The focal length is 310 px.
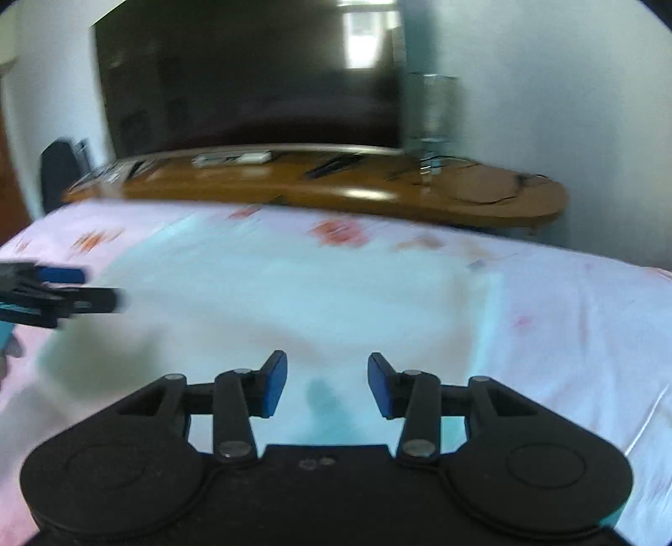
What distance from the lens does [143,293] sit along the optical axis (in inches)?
10.30

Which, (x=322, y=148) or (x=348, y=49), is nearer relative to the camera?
(x=348, y=49)

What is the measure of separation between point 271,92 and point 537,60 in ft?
2.603

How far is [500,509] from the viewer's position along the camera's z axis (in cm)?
3.5

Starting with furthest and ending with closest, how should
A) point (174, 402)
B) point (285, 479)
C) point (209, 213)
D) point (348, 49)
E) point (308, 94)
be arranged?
point (308, 94) → point (348, 49) → point (209, 213) → point (174, 402) → point (285, 479)

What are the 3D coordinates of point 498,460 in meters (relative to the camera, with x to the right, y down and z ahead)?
(0.034, 0.034, 0.047)

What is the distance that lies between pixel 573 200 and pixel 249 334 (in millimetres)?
1083

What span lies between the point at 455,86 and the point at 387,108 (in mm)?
248

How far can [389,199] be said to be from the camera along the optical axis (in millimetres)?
614

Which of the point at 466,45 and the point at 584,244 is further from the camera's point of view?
the point at 584,244

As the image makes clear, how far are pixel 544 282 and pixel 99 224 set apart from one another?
63.3 centimetres

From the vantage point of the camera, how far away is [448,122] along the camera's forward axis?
2.398ft

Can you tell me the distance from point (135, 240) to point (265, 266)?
21.2cm

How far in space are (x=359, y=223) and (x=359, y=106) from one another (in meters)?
0.464

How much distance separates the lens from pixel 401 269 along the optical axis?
0.894 ft

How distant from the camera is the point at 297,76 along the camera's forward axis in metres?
0.644

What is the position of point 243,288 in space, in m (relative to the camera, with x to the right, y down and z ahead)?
(-0.073, 0.002, 0.263)

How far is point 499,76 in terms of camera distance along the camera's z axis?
654 millimetres

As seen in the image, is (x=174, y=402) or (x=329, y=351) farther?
(x=329, y=351)

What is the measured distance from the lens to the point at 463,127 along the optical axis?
79.9cm

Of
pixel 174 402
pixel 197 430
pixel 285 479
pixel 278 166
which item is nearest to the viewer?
pixel 285 479

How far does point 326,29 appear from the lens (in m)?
0.546

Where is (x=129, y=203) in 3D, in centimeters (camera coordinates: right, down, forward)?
(-36.7, -15.2, 47.2)
